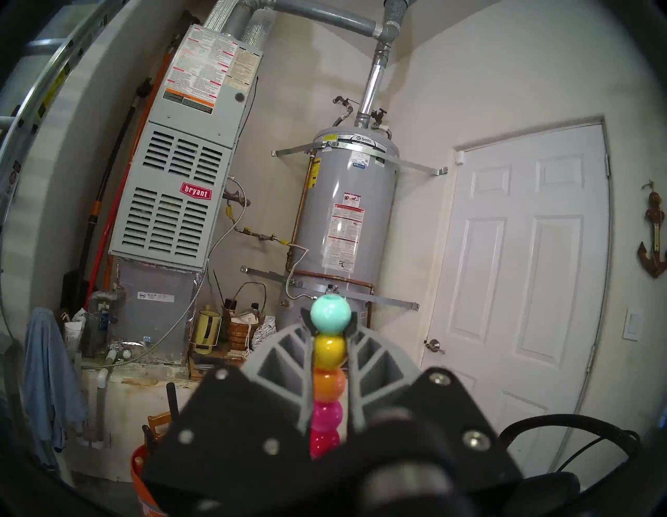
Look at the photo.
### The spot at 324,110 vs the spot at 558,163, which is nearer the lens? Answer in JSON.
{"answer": "spot at 558,163"}

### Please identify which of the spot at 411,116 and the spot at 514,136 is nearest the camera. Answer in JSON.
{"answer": "spot at 514,136"}

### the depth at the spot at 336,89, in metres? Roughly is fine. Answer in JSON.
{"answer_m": 2.1}

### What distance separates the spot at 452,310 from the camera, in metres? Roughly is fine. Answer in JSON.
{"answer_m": 1.3}

